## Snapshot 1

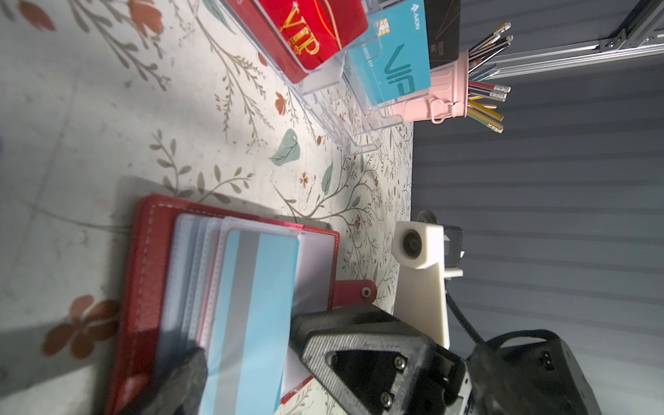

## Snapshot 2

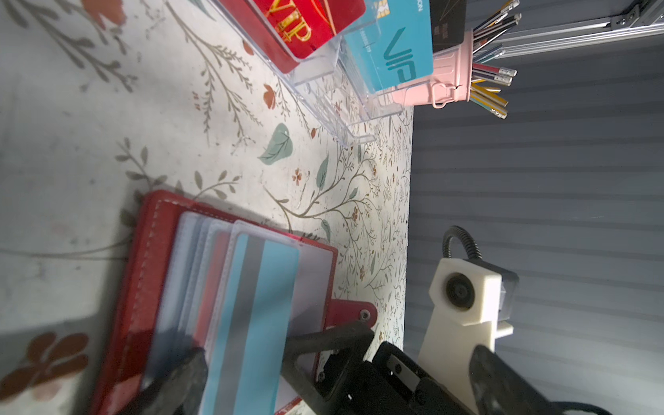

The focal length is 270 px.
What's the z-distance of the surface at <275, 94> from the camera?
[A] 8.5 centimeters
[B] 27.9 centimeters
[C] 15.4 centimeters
C
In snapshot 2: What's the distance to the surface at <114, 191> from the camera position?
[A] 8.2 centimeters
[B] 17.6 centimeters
A
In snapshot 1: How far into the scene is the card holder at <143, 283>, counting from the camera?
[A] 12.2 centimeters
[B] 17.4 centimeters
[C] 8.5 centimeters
C
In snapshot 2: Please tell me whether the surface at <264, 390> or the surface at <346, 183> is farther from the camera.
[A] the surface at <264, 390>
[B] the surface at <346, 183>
B
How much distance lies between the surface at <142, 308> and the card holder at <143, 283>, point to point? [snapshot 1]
0.7 centimeters
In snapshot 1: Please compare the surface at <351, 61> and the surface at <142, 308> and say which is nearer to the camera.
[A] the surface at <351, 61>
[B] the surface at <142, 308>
B
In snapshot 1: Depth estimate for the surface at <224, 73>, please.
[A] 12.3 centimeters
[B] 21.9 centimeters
A
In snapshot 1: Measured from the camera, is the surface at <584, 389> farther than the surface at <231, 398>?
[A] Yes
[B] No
A
